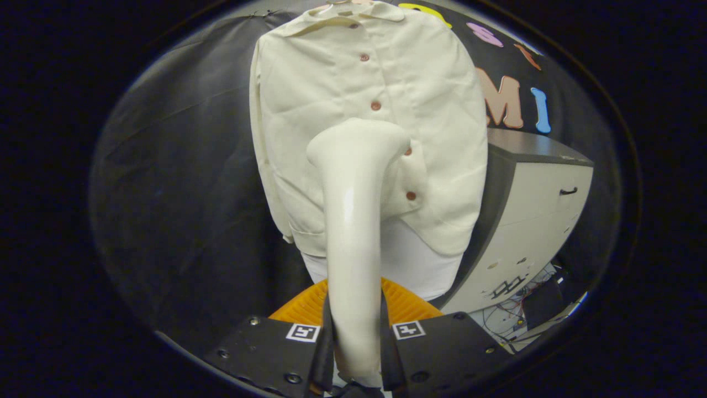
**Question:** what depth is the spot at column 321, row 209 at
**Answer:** 30.8cm

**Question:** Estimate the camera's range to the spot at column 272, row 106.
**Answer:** 22.4cm

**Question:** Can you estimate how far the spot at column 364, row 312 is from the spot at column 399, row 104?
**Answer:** 26.7cm

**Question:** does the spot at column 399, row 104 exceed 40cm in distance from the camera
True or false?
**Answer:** false

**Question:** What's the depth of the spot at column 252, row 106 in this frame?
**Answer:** 23.7cm

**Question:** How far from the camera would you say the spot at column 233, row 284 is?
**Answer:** 36.4cm

